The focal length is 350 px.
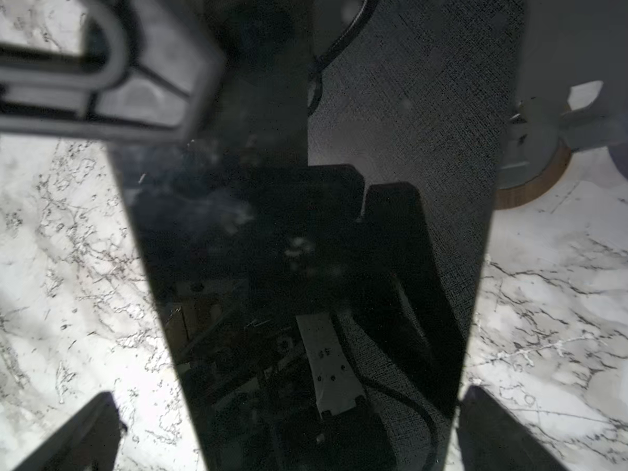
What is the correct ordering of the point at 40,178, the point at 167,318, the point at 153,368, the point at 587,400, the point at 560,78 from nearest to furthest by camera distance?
the point at 167,318 < the point at 560,78 < the point at 587,400 < the point at 153,368 < the point at 40,178

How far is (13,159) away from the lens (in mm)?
295

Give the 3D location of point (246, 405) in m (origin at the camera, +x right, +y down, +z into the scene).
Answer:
(-0.017, 0.040, 0.089)

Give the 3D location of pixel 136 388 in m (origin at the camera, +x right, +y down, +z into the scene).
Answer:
(-0.141, 0.112, 0.270)

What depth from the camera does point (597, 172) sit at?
239 millimetres

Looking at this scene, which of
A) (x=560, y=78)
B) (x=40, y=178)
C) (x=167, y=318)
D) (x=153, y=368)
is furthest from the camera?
(x=40, y=178)

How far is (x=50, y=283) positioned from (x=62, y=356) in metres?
0.06

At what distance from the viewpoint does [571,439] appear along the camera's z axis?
0.23m

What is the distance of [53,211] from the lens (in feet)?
0.94

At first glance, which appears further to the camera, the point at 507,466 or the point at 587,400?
the point at 587,400

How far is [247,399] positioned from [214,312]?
2.6cm

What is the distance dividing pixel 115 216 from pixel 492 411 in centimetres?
28.7

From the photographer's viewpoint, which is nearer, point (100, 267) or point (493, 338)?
point (493, 338)

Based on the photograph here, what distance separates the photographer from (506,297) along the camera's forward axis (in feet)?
0.80

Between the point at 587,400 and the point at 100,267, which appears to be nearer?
the point at 587,400

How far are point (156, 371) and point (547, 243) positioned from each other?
0.944 feet

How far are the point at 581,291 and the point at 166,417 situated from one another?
295 mm

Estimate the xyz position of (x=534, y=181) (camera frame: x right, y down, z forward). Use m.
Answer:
(0.136, -0.033, 0.236)

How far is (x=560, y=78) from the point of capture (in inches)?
6.38

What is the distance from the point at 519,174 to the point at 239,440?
222 millimetres

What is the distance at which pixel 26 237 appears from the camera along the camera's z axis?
0.29m

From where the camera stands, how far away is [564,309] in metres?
0.24

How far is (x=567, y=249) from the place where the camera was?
24.0 cm
